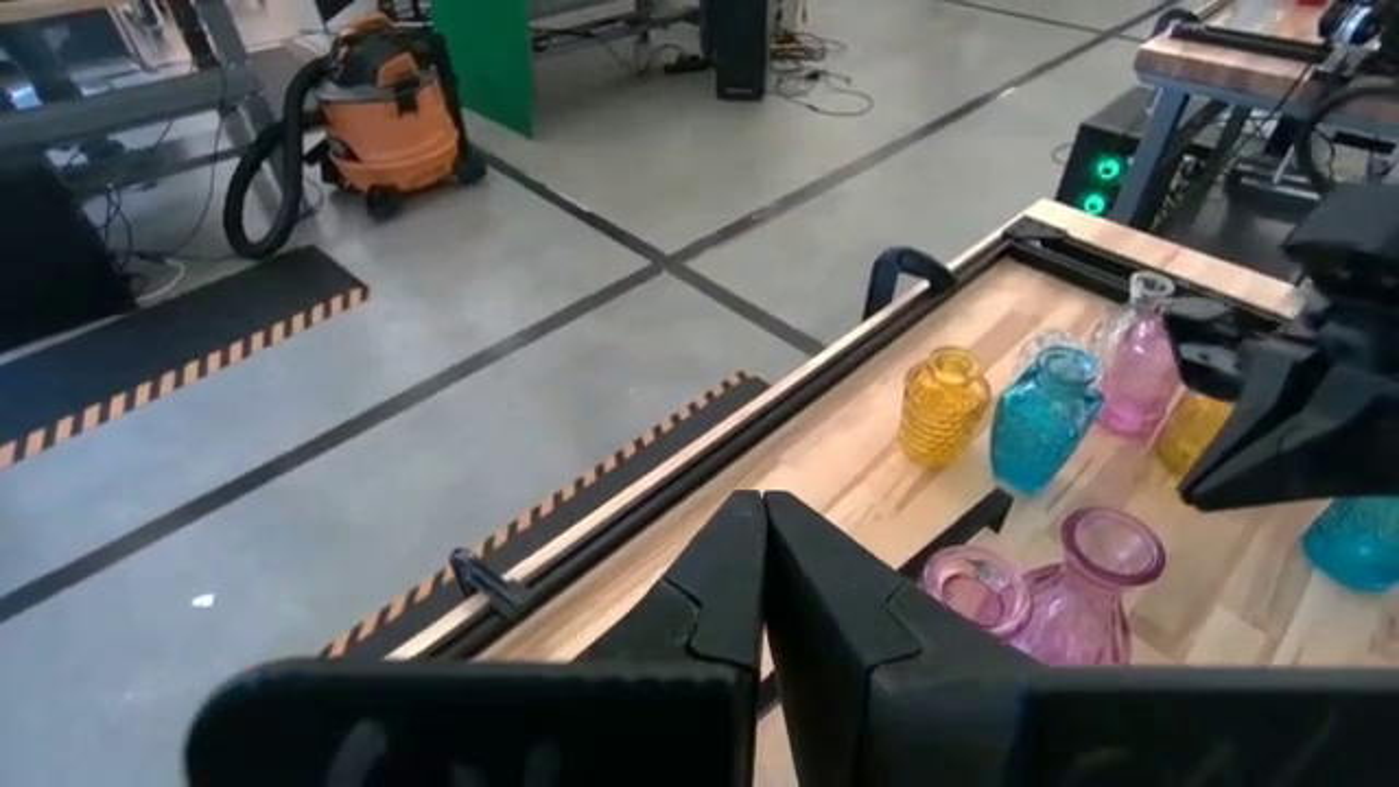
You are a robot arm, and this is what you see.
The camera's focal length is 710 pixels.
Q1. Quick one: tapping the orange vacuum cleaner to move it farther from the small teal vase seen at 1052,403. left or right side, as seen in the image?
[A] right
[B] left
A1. A

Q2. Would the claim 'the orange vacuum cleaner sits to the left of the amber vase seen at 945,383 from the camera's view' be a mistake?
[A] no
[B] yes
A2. A

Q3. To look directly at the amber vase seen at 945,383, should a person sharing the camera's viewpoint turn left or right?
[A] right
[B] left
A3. A

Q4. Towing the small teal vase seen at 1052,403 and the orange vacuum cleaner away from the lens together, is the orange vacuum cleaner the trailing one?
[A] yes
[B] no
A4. B

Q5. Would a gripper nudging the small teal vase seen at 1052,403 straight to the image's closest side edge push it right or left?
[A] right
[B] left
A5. A

